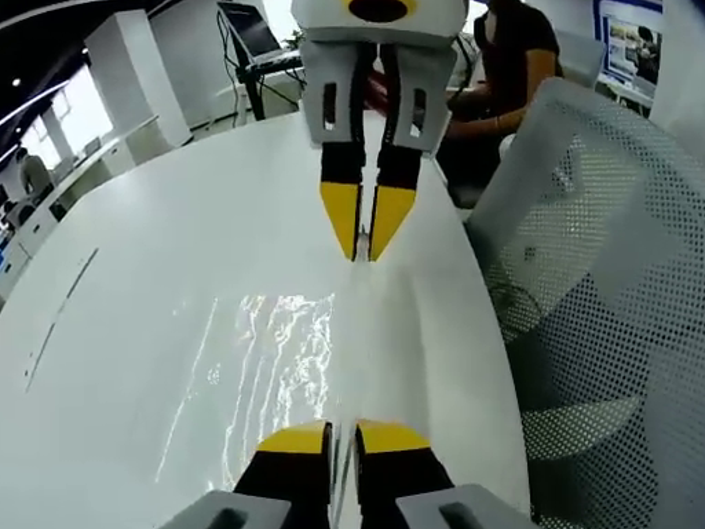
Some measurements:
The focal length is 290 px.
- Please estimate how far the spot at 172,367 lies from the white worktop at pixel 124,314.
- Looks like 0.127 m.
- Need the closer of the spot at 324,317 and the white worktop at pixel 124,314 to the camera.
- It's the spot at 324,317.
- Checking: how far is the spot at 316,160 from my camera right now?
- About 0.426 m from the camera.
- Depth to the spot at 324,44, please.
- Depth: 0.124 m.
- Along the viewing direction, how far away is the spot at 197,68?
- Maybe 3.420 m.
